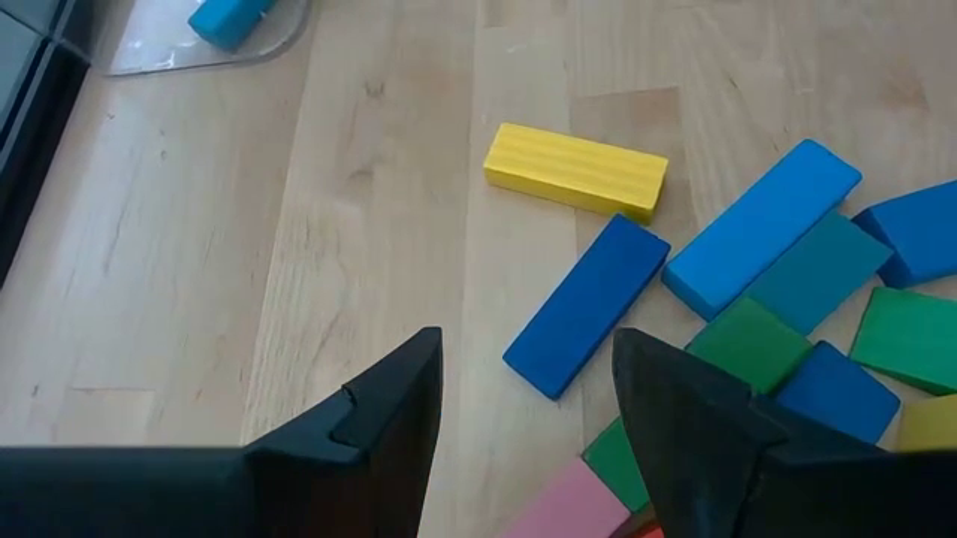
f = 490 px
If a bug swapped left and right in a detector, which object would it wrongly call the right one, the dark blue block at pixel x=912, y=221 or the yellow block at pixel x=603, y=178? Answer in JSON. Answer: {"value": "the yellow block"}
To find the yellow block at pixel x=603, y=178 in the image after spotting the dark blue block at pixel x=912, y=221, should I look left or right? Answer in JSON. Answer: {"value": "left"}
